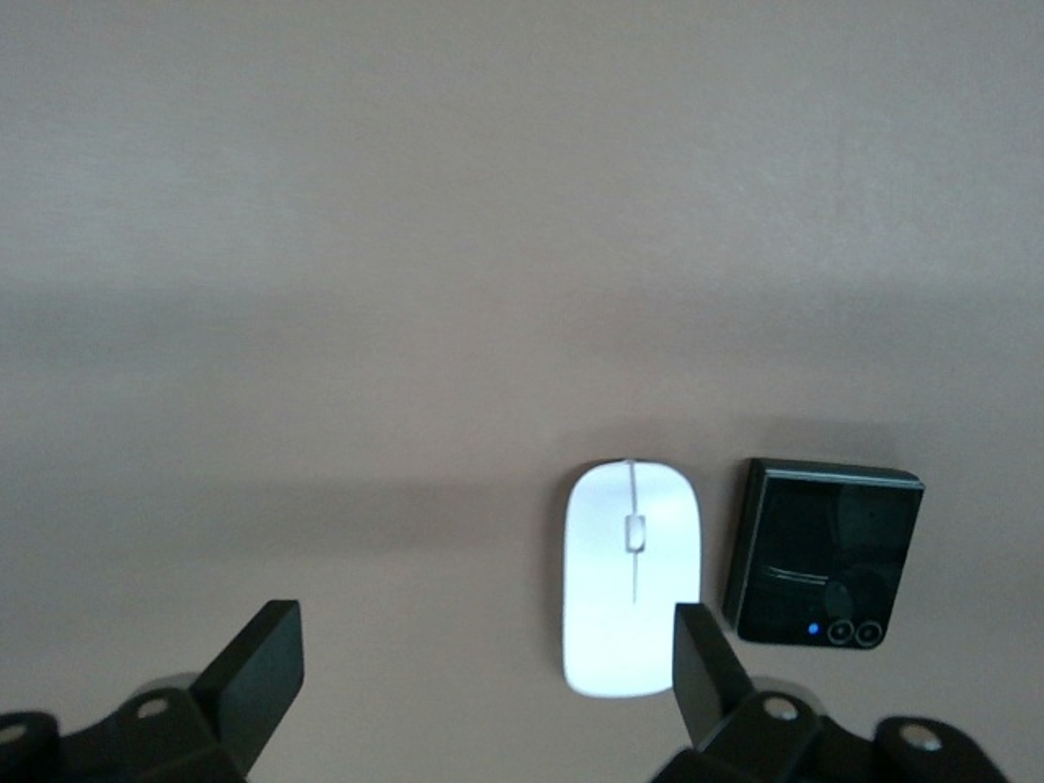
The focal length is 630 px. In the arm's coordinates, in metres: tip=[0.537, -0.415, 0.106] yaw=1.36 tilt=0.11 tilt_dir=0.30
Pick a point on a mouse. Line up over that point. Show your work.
Mouse: pixel (633, 578)
Spot straight below the gripper: (490, 493)
Gap right in the picture ≈ 0.059 m
Gap up in the picture ≈ -0.032 m
Picture right, in the arm's axes = (cos(yaw), sin(yaw)) = (cos(1.36), sin(1.36)) = (0.209, 0.978)
Picture up, in the arm's axes = (-sin(yaw), cos(yaw)) = (-0.978, 0.209)
Move = gap right * picture right + gap up * picture up = 0.059 * (0.209, 0.978) + (-0.032) * (-0.978, 0.209) = (0.044, 0.051) m
Target = tip + move = (0.537, -0.415) + (0.044, 0.051) = (0.581, -0.364) m
Distance to move = sqrt(0.044^2 + 0.051^2) = 0.067 m
Already lined up (within 0.02 m)? 0.067 >= 0.02, so no
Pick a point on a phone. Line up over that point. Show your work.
Phone: pixel (822, 552)
Spot straight below the gripper: (490, 493)
Gap right in the picture ≈ 0.145 m
Gap up in the picture ≈ -0.028 m
Picture right, in the arm's axes = (cos(yaw), sin(yaw)) = (cos(1.36), sin(1.36)) = (0.209, 0.978)
Picture up, in the arm's axes = (-sin(yaw), cos(yaw)) = (-0.978, 0.209)
Move = gap right * picture right + gap up * picture up = 0.145 * (0.209, 0.978) + (-0.028) * (-0.978, 0.209) = (0.058, 0.136) m
Target = tip + move = (0.537, -0.415) + (0.058, 0.136) = (0.595, -0.279) m
Distance to move = sqrt(0.058^2 + 0.136^2) = 0.148 m
Already lined up (within 0.02 m)? 0.148 >= 0.02, so no
